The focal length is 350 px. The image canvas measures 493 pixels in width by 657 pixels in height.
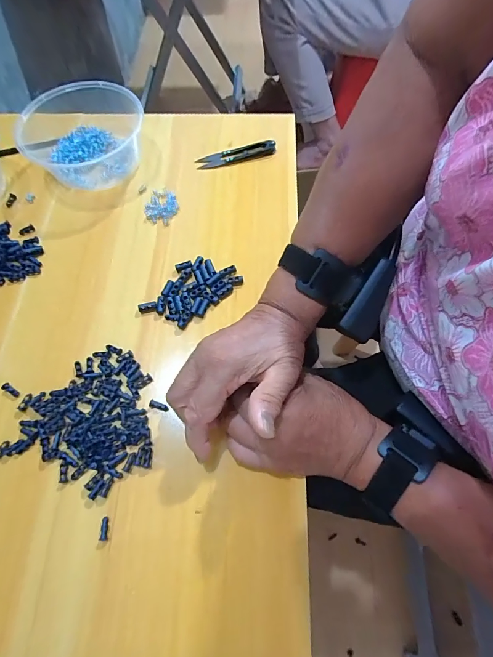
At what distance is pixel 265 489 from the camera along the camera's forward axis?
290 mm

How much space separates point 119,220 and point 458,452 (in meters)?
0.418

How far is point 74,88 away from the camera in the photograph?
1.425ft

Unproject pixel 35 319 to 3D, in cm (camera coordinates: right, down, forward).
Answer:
(-21.8, -0.9, 36.0)

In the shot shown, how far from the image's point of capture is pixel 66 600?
0.256 meters

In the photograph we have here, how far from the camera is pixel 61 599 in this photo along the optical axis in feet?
0.839

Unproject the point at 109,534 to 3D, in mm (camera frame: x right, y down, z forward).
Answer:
(-111, 167, 278)

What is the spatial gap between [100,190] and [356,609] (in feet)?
2.740

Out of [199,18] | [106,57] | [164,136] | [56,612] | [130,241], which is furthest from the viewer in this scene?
[106,57]

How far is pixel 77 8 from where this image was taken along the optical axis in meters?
1.177

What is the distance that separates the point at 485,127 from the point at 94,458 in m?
0.352

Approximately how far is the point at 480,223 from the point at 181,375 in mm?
224

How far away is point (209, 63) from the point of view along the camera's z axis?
3.948ft

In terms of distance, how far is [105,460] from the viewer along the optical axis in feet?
0.976

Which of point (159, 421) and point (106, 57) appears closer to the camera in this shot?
point (159, 421)

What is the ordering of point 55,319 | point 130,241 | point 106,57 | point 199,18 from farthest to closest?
1. point 106,57
2. point 199,18
3. point 130,241
4. point 55,319

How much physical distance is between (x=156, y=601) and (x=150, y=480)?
0.086 m

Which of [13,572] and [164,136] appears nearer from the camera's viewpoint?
[13,572]

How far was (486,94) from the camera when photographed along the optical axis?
0.582 feet

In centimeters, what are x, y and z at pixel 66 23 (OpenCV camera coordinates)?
(-61.1, -103.4, 120.5)

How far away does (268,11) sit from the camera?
2.689 feet

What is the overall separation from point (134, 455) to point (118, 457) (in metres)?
0.013

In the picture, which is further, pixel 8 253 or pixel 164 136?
pixel 164 136
